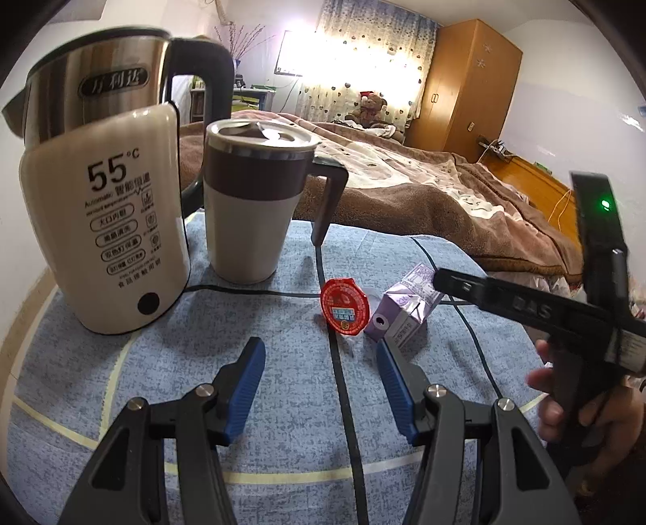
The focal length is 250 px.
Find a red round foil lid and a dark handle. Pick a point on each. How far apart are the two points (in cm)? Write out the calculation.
Red round foil lid: at (344, 307), depth ≈ 19.3 cm
Dark handle: at (330, 200), depth ≈ 21.6 cm
Offset across the image ≈ 9.3 cm
Depth offset = 21.6 − 19.3 = 2.3 cm
Total distance = √(offset across the image² + depth offset²) = √(9.3² + 2.3²) = 9.6 cm
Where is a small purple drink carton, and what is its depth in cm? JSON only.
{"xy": [406, 305], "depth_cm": 17.3}
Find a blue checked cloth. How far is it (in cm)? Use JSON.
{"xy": [283, 388], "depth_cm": 15.6}
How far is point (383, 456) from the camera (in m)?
0.128
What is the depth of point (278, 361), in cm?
17.1
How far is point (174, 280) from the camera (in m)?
0.181
